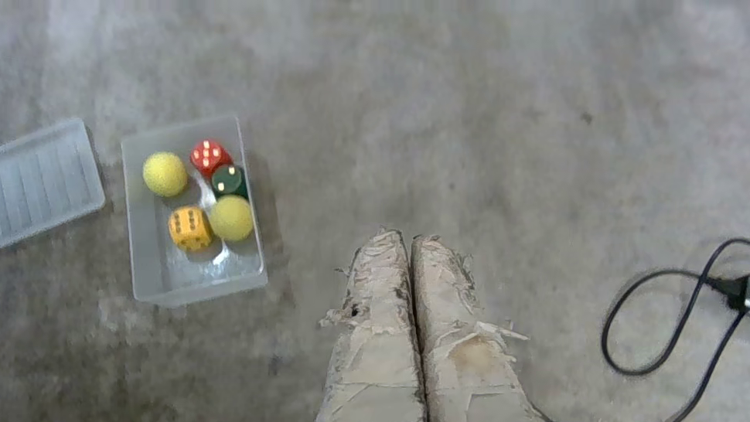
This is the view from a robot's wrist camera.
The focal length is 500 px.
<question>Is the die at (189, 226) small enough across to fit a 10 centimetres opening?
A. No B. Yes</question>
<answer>B</answer>
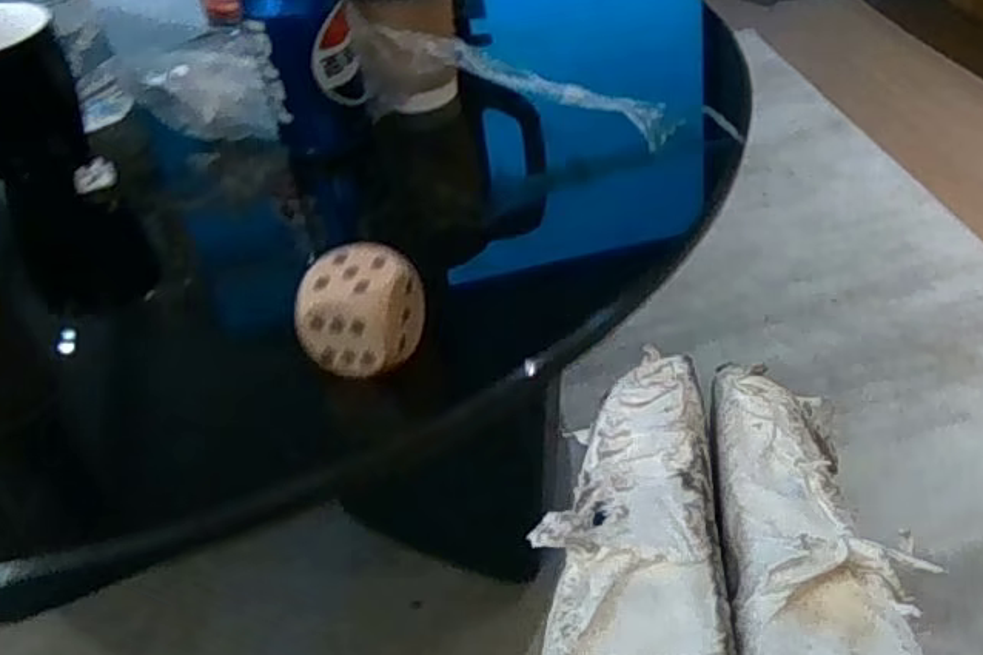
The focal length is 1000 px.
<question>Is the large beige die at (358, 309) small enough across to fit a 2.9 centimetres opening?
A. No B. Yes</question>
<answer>A</answer>
